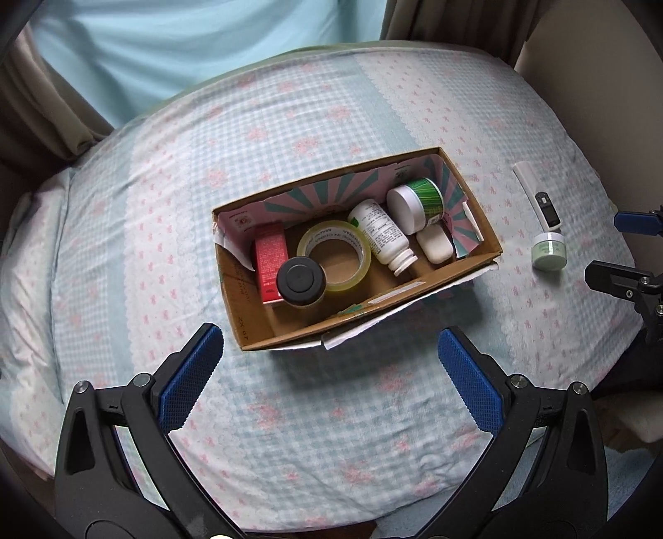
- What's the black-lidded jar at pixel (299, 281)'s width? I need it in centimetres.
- Maybe 5.3 centimetres.
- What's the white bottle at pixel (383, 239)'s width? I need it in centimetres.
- Maybe 4.5 centimetres.
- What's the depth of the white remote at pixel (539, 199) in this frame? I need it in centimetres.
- I'd estimate 37.1 centimetres.
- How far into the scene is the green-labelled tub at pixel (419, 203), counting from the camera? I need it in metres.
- The green-labelled tub at pixel (419, 203) sits about 0.315 metres away.
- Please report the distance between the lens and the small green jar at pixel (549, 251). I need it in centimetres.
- It's 30.2 centimetres away.
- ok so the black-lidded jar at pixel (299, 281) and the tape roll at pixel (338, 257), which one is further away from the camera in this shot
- The tape roll, it's more distant.
